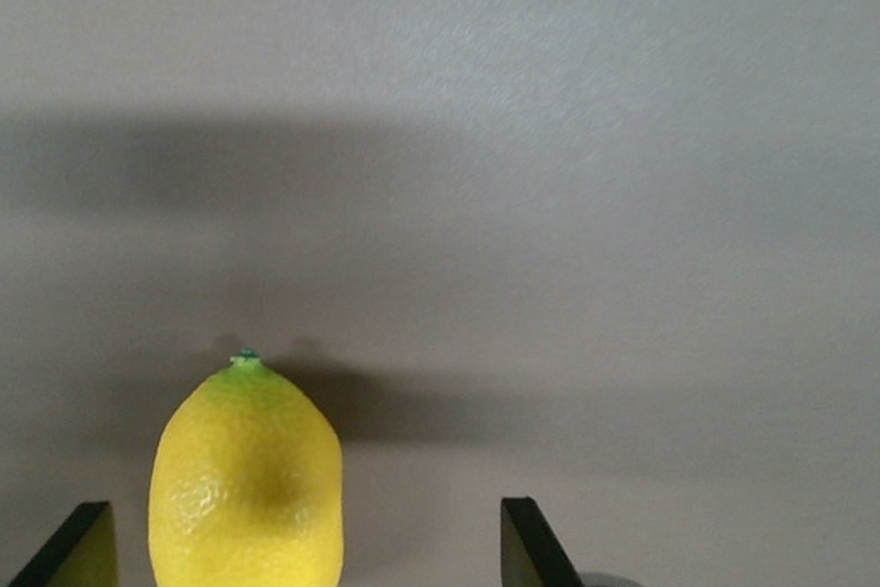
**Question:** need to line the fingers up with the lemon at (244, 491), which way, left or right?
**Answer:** Horizontally, the lemon at (244, 491) is offset from the gripper to the left.

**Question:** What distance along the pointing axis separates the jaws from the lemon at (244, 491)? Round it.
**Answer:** In the gripper's forward direction, the gap from the tips to the lemon at (244, 491) measures 1 centimeter.

